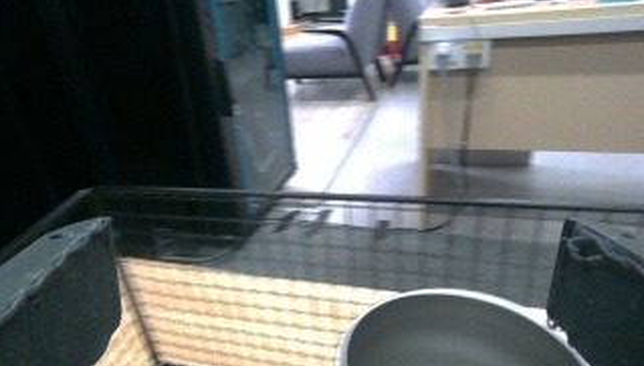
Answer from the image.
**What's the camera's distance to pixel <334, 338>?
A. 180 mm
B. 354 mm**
B

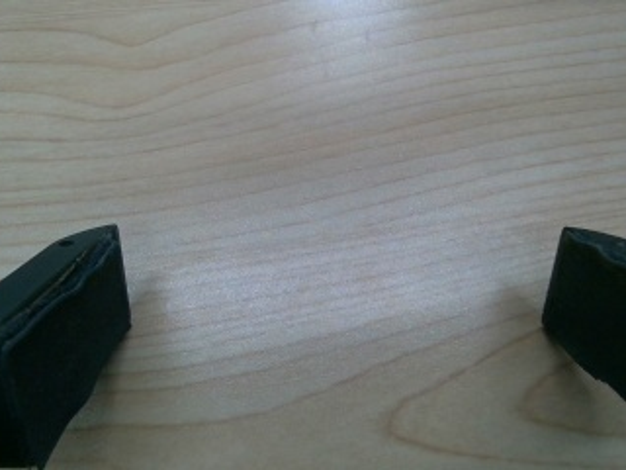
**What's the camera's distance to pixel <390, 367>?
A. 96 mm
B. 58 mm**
A

